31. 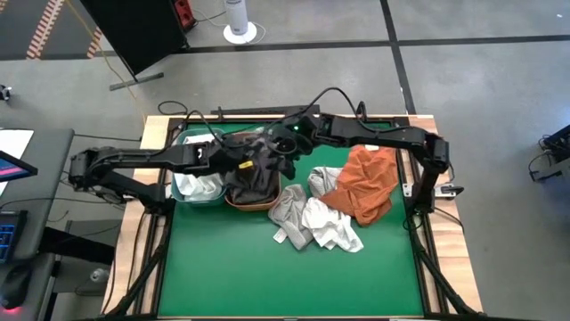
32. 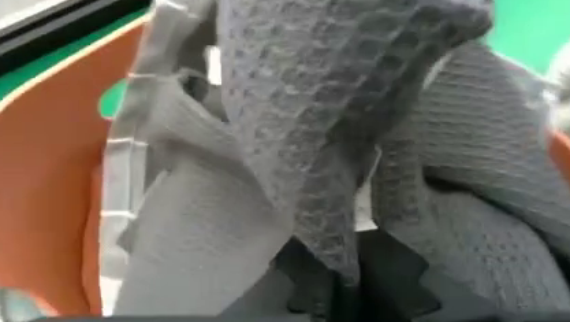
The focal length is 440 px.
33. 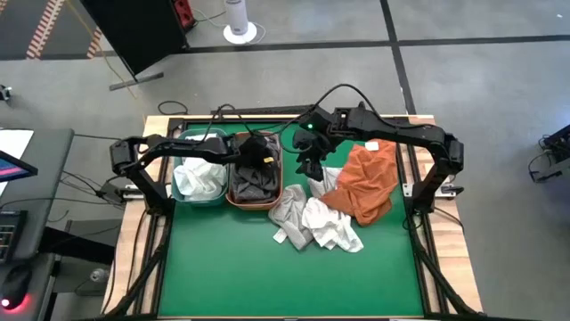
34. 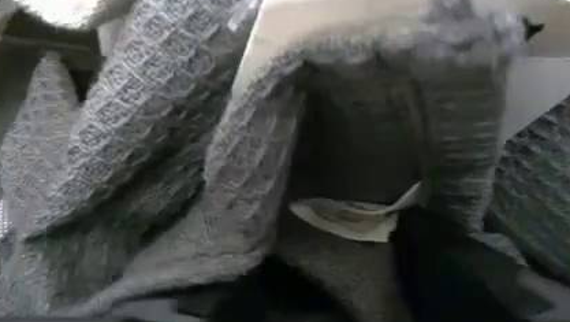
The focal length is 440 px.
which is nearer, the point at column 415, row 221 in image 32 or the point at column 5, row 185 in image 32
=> The point at column 415, row 221 in image 32
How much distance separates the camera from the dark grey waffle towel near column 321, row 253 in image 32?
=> Approx. 7.7 cm
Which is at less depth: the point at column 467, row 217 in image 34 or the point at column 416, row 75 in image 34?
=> The point at column 416, row 75 in image 34
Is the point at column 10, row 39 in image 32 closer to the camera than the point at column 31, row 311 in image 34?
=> No
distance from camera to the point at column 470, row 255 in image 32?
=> Approx. 9.3 cm
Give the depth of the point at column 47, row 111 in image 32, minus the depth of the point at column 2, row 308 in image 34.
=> 6.2 cm
